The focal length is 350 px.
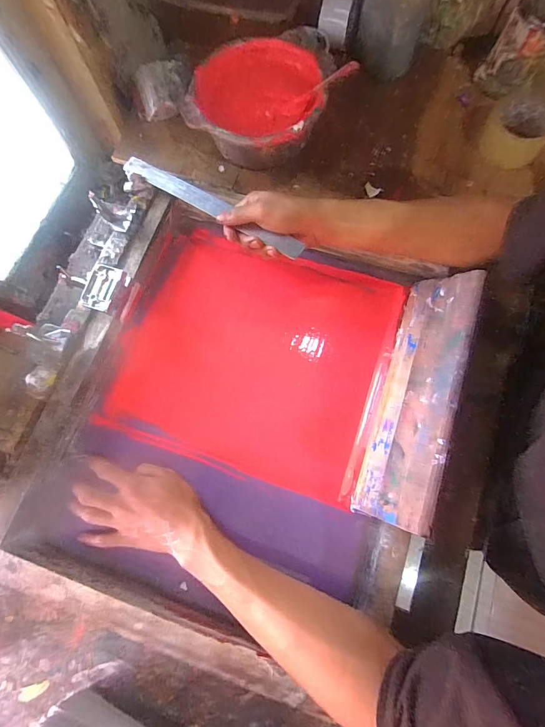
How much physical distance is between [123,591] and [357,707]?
25.9cm

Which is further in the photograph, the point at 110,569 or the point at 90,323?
the point at 90,323

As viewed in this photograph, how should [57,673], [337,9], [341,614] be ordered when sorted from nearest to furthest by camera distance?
[341,614]
[57,673]
[337,9]

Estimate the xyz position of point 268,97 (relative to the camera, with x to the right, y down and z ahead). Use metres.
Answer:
(-0.007, -0.397, 0.518)

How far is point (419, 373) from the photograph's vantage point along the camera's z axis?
16.25 inches

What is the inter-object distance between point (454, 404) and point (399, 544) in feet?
0.529

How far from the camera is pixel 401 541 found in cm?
37.8

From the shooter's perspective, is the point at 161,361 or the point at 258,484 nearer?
the point at 258,484

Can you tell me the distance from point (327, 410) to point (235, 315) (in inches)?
7.33

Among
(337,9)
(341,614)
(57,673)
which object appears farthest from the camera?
(337,9)

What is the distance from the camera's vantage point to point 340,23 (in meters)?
0.559

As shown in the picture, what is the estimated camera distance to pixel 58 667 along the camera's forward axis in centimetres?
39.4

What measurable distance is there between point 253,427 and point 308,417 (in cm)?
7.6

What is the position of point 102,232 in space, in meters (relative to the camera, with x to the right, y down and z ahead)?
(-0.261, -0.201, 0.533)

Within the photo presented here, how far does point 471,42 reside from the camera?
1.951 ft

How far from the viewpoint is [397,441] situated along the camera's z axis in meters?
0.398

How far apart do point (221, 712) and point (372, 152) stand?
2.484 feet

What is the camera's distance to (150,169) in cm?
49.5

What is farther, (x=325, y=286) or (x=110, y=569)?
(x=325, y=286)

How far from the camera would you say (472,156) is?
54.6 centimetres

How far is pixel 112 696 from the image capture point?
0.386m

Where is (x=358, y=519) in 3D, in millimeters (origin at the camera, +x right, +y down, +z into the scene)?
(103, 186, 421)

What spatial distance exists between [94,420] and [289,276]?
330mm
